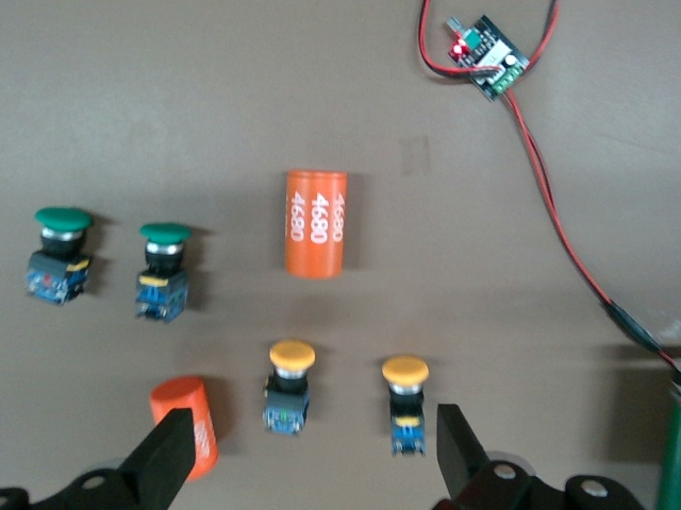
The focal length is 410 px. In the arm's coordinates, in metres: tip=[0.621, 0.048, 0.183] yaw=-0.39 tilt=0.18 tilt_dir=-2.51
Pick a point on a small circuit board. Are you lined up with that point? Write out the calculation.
Small circuit board: pixel (485, 58)
Spot straight below the gripper: (353, 276)
Gap right in the picture: about 0.101 m
Gap up in the picture: about 0.167 m
Picture right, in the arm's axes = (cos(yaw), sin(yaw)) = (cos(-0.39), sin(-0.39)) = (0.925, -0.380)
Picture up, in the arm's axes = (-sin(yaw), cos(yaw)) = (0.380, 0.925)
Move = gap right * picture right + gap up * picture up = 0.101 * (0.925, -0.380) + 0.167 * (0.380, 0.925) = (0.157, 0.116) m
New position = tip + move = (0.621, 0.048) + (0.157, 0.116) = (0.778, 0.164) m
Length of the move = sqrt(0.157^2 + 0.116^2) = 0.195 m
Lined up (within 0.02 m)? 0.195 >= 0.02, so no
